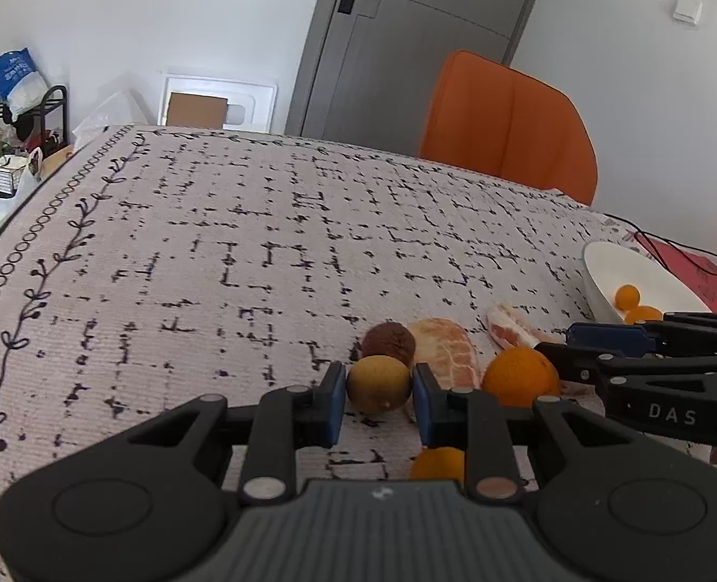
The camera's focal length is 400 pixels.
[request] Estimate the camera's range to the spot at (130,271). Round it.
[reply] The scene depth at the spot at (130,271) is 19 cm.
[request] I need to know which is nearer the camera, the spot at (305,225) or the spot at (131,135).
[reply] Between the spot at (305,225) and the spot at (131,135), the one closer to the camera is the spot at (305,225).
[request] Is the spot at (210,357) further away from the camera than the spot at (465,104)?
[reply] No
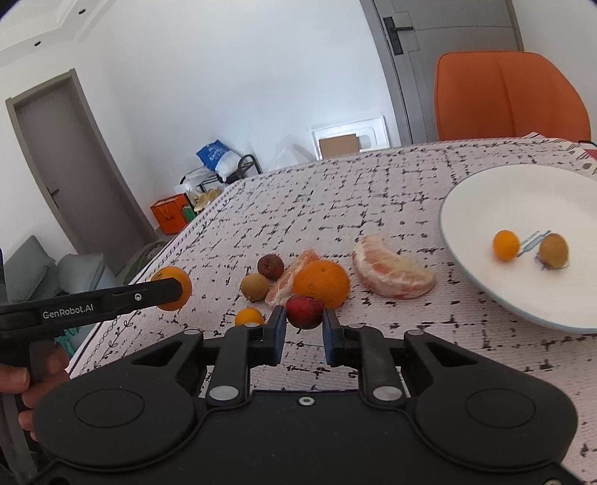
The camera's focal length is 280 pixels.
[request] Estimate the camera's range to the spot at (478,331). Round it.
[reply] The scene depth at the spot at (478,331) is 15 cm.
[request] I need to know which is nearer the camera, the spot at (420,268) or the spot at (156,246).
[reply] Between the spot at (420,268) and the spot at (156,246), the one closer to the camera is the spot at (420,268).
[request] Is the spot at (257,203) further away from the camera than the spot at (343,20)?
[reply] No
